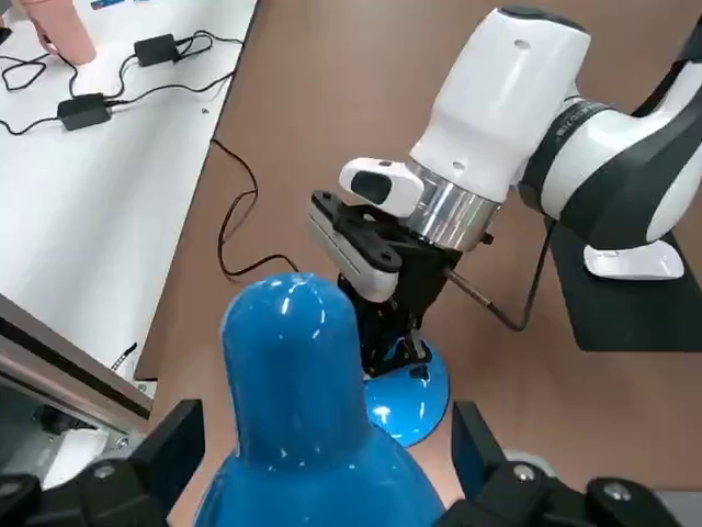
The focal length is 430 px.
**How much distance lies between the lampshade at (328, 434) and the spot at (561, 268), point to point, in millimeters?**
around 497 mm

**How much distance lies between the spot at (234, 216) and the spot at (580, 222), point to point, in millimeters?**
around 476 mm

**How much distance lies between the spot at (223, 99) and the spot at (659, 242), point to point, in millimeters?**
around 768 mm

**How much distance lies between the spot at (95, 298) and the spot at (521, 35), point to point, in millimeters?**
around 587 mm

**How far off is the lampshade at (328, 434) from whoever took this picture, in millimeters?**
around 128 mm

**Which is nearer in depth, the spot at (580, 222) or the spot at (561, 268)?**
the spot at (580, 222)

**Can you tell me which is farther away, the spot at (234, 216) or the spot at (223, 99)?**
the spot at (223, 99)

